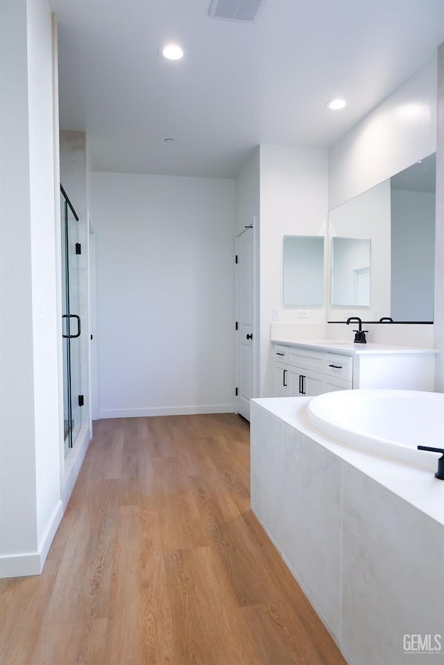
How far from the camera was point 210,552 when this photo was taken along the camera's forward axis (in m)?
1.87

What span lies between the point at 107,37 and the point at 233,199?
2.58m

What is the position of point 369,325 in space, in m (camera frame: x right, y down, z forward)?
(1.12, -0.05, 3.29)

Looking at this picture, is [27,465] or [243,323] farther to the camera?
[243,323]

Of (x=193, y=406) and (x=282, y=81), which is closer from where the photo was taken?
(x=282, y=81)

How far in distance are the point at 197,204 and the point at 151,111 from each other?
159 centimetres

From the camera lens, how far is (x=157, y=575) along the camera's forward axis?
1.70 m

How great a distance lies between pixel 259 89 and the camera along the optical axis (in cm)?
288

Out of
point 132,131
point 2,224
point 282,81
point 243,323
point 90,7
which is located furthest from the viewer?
point 243,323

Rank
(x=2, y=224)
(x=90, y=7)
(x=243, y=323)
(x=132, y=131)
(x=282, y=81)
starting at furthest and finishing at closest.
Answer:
(x=243, y=323)
(x=132, y=131)
(x=282, y=81)
(x=90, y=7)
(x=2, y=224)

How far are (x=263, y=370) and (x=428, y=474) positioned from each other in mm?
2773

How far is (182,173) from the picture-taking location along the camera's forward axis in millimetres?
4555

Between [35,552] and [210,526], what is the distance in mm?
785

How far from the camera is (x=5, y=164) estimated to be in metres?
1.64

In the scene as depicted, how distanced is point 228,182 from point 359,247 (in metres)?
1.92

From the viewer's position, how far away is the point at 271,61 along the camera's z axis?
2574 mm

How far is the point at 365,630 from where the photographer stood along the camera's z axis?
1129 mm

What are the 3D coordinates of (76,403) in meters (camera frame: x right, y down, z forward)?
(-1.10, 0.54, 3.28)

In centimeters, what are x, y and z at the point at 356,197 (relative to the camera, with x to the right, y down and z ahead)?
(107, -108, 347)

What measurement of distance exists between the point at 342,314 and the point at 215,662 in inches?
113

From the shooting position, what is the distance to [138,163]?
13.8 feet

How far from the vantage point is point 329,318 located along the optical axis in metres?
3.92

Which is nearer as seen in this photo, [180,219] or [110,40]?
[110,40]
